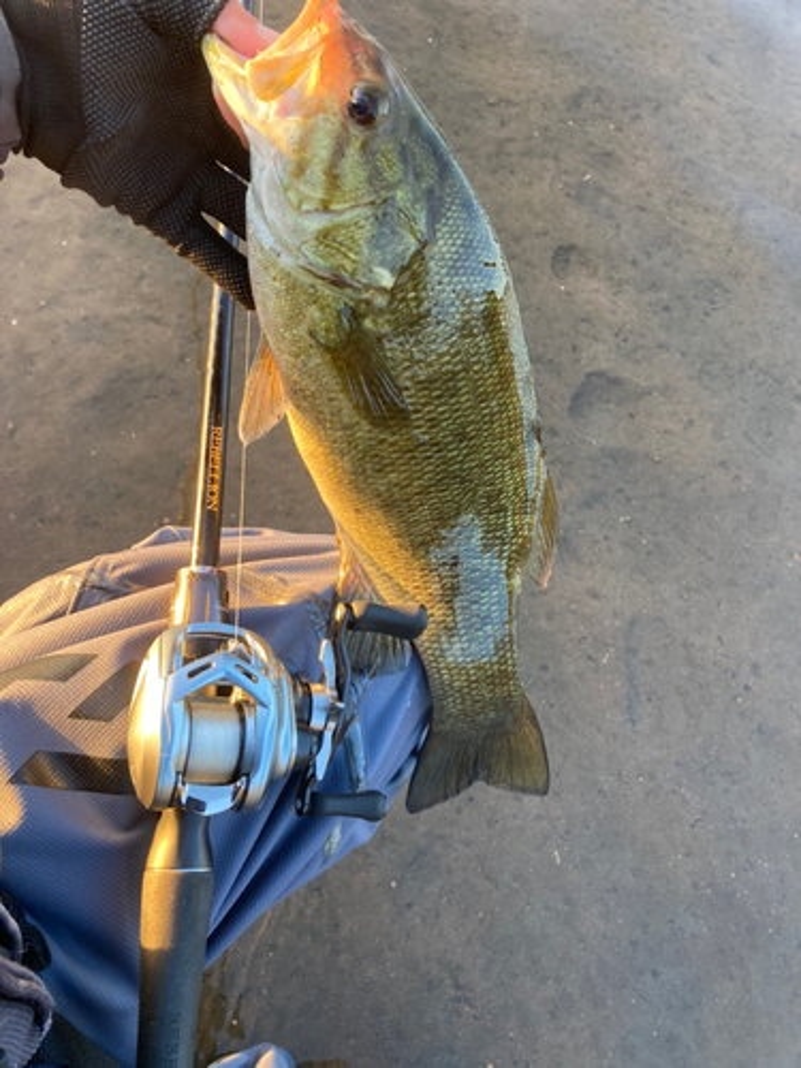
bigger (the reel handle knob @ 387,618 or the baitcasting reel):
The baitcasting reel.
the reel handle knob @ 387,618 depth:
11.6 in.
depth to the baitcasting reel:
9.7 in.
